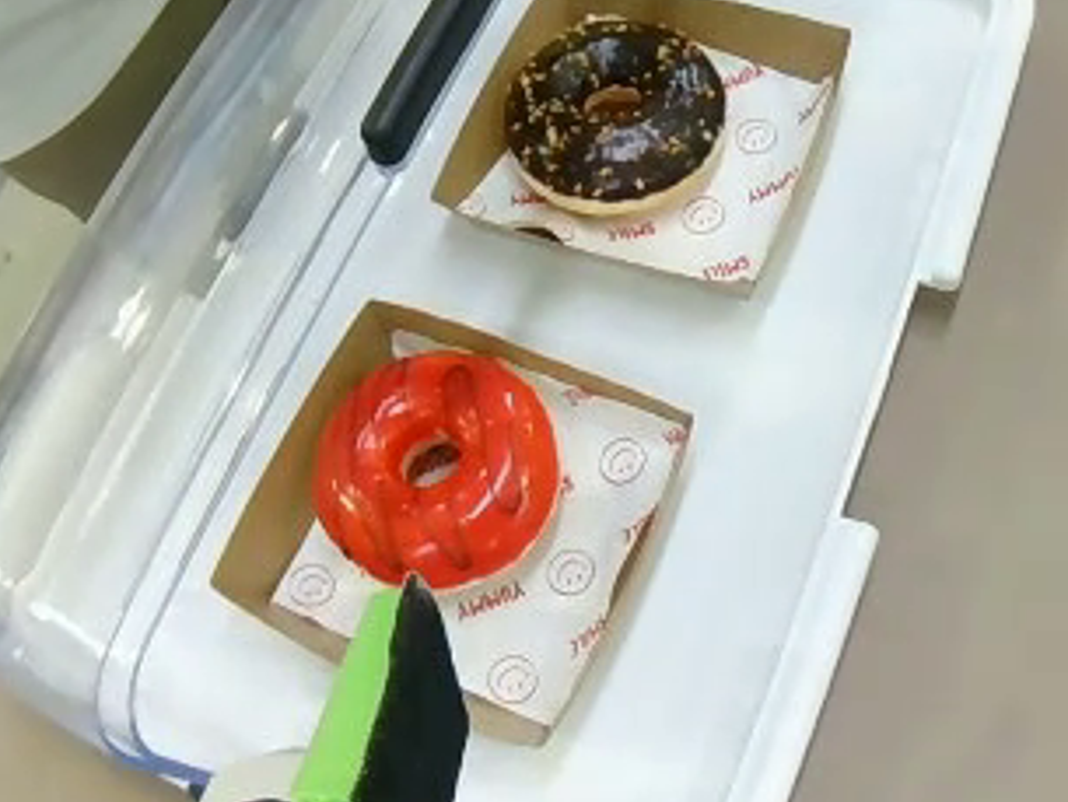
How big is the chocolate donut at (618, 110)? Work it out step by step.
Actual size: about 9.1 cm
Edge pixels: (505, 117), (723, 117)
Size in pixels = 723 - 505 = 218 px
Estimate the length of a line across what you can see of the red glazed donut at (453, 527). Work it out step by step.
Actual size: about 9.0 cm
Edge pixels: (320, 451), (559, 488)
Size in pixels = sqrt((559 - 320)^2 + (488 - 451)^2) = 242 px
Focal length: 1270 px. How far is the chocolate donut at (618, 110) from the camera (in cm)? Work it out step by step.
Distance = focal length * actual size / size in pixels = 1270 * 9.1 / 218 = 53.0 cm
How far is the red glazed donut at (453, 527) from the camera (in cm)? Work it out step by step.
Distance = focal length * actual size / size in pixels = 1270 * 9.0 / 242 = 47.2 cm
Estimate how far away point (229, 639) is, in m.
0.444
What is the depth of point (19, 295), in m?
1.576
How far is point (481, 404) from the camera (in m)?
0.455
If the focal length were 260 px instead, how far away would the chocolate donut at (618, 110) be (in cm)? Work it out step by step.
Distance = focal length * actual size / size in pixels = 260 * 9.1 / 218 = 10.9 cm
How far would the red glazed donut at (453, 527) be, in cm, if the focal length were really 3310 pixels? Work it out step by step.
Distance = focal length * actual size / size in pixels = 3310 * 9.0 / 242 = 123.1 cm
